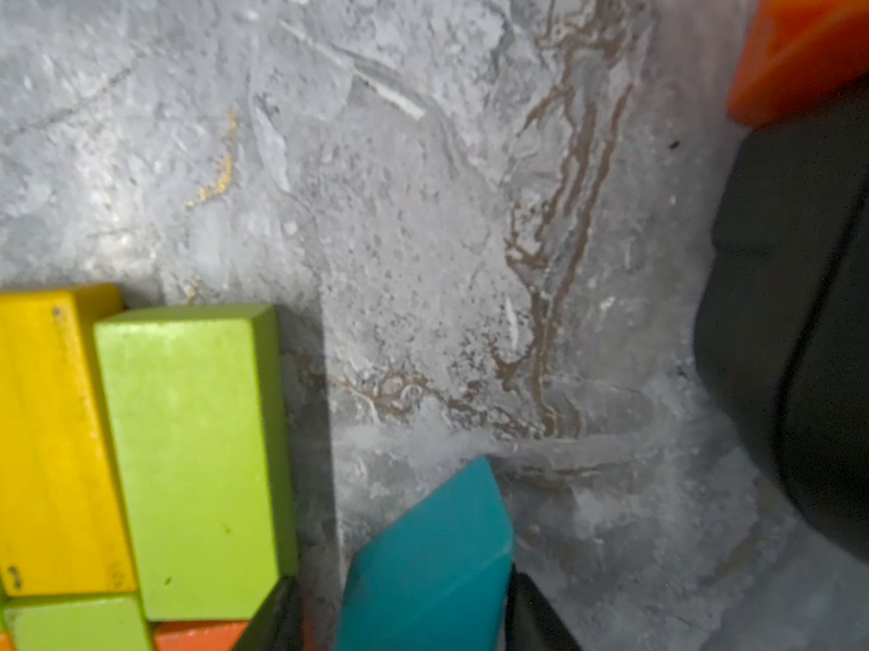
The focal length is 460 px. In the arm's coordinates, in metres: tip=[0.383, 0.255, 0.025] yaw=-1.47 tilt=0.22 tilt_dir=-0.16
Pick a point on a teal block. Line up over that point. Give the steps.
Teal block: at (428, 577)
Going straight down, the gripper lands at: (409, 603)
Error right in the image ≈ 0.003 m
Error up in the image ≈ 0.011 m
Image right, in the arm's axes = (cos(yaw), sin(yaw)) = (cos(-1.47), sin(-1.47)) = (0.101, -0.995)
Image up, in the arm's axes = (-sin(yaw), cos(yaw)) = (0.995, 0.101)
Move = error right × image right + error up × image up = 0.003 × (0.101, -0.995) + 0.011 × (0.995, 0.101) = (0.011, -0.002) m
Goal = tip + move = (0.383, 0.255) + (0.011, -0.002) = (0.394, 0.253) m
Distance to move = √(0.011² + (-0.002)²) = 0.011 m
Lined up before moving (within 0.02 m)? 0.011 < 0.02, so yes
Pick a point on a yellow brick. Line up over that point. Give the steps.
Yellow brick: at (14, 347)
Going straight down, the gripper lands at: (409, 603)
Error right in the image ≈ -0.071 m
Error up in the image ≈ 0.049 m
Image right, in the arm's axes = (cos(yaw), sin(yaw)) = (cos(-1.47), sin(-1.47)) = (0.101, -0.995)
Image up, in the arm's axes = (-sin(yaw), cos(yaw)) = (0.995, 0.101)
Move = error right × image right + error up × image up = -0.071 × (0.101, -0.995) + 0.049 × (0.995, 0.101) = (0.042, 0.076) m
Goal = tip + move = (0.383, 0.255) + (0.042, 0.076) = (0.425, 0.331) m
Distance to move = √(0.042² + 0.076²) = 0.087 m
Lined up before moving (within 0.02 m)? 0.087 ≥ 0.02, so no
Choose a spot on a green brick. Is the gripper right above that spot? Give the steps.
Green brick: at (189, 361)
Going straight down, the gripper lands at: (409, 603)
Error right in the image ≈ -0.039 m
Error up in the image ≈ 0.048 m
Image right, in the arm's axes = (cos(yaw), sin(yaw)) = (cos(-1.47), sin(-1.47)) = (0.101, -0.995)
Image up, in the arm's axes = (-sin(yaw), cos(yaw)) = (0.995, 0.101)
Move = error right × image right + error up × image up = -0.039 × (0.101, -0.995) + 0.048 × (0.995, 0.101) = (0.044, 0.044) m
Goal = tip + move = (0.383, 0.255) + (0.044, 0.044) = (0.427, 0.299) m
Distance to move = √(0.044² + 0.044²) = 0.062 m
Lined up (within 0.02 m)? 0.062 ≥ 0.02, so no
